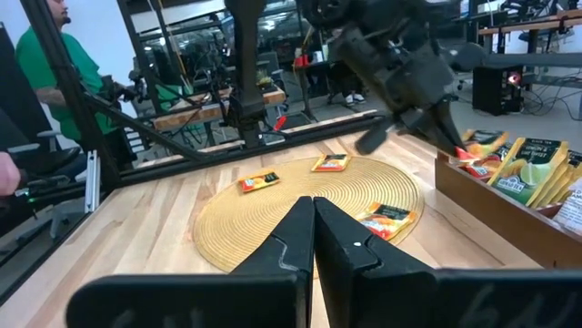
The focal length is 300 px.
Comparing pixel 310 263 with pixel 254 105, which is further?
pixel 254 105

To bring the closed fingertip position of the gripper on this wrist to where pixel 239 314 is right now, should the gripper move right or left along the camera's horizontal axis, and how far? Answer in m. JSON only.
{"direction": "left", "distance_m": 0.017}

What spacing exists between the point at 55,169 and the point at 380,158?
2.671 m

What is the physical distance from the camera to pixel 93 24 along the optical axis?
3304 millimetres

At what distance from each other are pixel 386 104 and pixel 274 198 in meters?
0.252

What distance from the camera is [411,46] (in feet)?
1.064

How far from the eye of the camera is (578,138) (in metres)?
2.143

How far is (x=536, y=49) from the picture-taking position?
3.123 meters

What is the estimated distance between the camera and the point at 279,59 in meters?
4.314

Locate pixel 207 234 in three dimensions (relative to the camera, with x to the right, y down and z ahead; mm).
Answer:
(-126, 110, 458)

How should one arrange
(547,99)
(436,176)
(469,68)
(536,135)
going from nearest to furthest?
(469,68) → (436,176) → (536,135) → (547,99)

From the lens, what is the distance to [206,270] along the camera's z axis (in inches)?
14.94

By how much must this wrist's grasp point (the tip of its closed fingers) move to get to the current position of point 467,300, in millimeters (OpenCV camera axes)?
(11, -2, -73)

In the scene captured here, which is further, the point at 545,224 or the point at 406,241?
the point at 406,241

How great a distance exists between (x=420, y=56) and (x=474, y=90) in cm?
348.4

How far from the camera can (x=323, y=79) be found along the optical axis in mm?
4046

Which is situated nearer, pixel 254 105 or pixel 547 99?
pixel 254 105

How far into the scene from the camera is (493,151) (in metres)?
0.391

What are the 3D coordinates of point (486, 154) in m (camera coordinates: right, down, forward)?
(0.266, -0.013, 0.394)

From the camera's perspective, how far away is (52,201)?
751 mm

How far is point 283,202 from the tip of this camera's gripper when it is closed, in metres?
0.400

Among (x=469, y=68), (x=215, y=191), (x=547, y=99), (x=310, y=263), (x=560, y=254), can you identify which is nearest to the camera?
(x=310, y=263)

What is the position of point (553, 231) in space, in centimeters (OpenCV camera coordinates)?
(25.0, 6.4, 27.6)

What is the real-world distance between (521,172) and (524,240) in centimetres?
7.8

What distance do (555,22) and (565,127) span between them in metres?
0.908

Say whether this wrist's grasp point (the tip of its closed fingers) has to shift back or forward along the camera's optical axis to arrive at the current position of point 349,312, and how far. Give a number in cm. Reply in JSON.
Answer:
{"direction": "back", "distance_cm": 4.4}

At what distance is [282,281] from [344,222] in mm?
50
